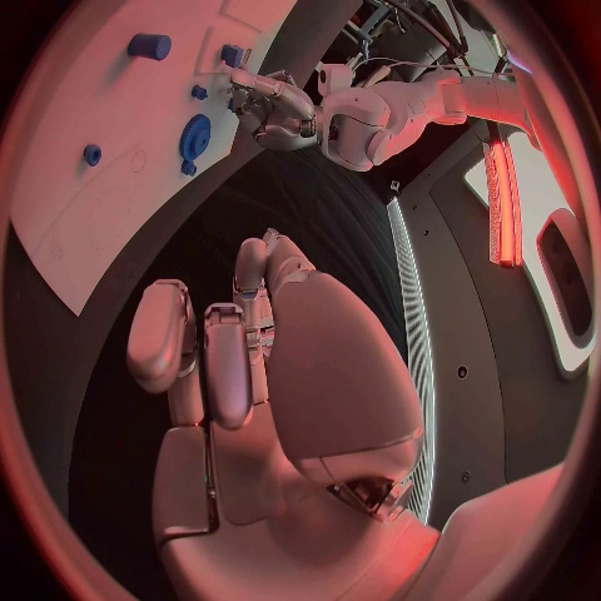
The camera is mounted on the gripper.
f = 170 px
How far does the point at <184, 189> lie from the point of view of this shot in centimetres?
Close to 25.0 centimetres.
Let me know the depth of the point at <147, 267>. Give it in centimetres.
Somewhere near 24.3 centimetres.
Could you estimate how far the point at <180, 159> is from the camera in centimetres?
18.4 centimetres from the camera.
